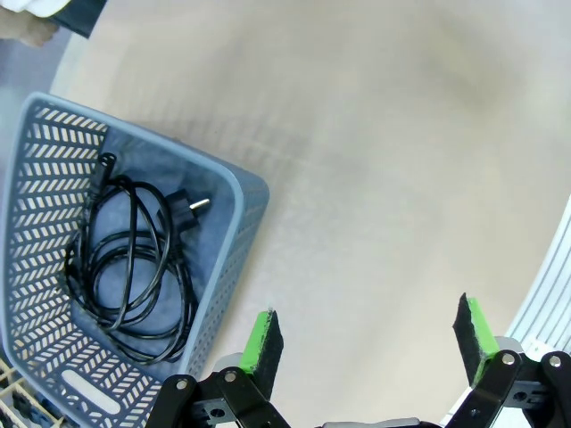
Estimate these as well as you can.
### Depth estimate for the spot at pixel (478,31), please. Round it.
I'd estimate 10 inches.

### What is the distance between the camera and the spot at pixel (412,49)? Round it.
I'd estimate 10 inches.

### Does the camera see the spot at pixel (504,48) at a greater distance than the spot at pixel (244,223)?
yes

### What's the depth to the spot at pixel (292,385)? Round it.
The depth is 13 inches.

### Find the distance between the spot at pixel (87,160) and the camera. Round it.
Somewhere near 12 inches.

